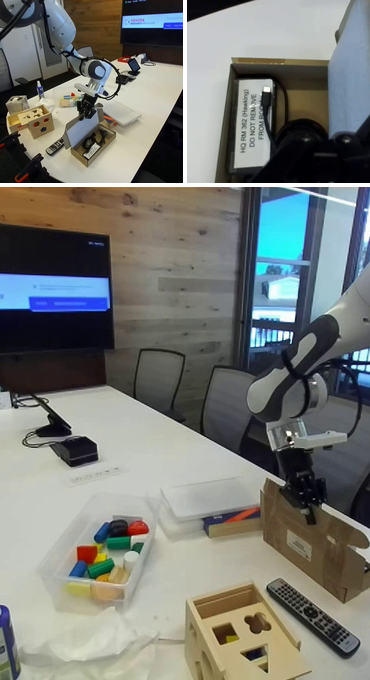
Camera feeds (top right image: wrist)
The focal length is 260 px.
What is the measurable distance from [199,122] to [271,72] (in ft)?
0.353

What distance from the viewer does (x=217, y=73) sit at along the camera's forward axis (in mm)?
365

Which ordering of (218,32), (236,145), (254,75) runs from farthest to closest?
(218,32), (254,75), (236,145)

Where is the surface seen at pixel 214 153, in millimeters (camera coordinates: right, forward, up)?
(-74, 335, -74)

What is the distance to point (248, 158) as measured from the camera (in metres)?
0.296

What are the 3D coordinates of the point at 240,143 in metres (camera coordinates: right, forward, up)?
(-0.040, 0.302, -0.057)

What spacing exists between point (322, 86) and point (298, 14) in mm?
114

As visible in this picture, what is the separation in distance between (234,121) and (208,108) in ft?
0.189

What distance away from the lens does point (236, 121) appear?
12.21 inches

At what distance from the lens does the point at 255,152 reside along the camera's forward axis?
0.975ft

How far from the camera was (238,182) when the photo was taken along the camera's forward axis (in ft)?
1.018

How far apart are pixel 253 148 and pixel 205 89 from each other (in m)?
0.110

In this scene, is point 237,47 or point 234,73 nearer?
point 234,73

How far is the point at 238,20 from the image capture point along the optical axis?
38.5 centimetres

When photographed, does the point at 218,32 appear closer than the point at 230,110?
No

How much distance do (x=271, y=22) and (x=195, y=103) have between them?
14.7cm

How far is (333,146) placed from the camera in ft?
0.378

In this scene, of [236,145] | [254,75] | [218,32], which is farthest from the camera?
[218,32]

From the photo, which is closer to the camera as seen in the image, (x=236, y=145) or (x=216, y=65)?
(x=236, y=145)

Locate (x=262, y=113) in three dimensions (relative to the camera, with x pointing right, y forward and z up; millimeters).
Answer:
(-17, 310, -25)

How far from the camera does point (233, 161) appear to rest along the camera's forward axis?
11.69 inches

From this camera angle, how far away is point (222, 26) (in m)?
0.385

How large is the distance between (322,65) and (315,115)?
0.215 feet
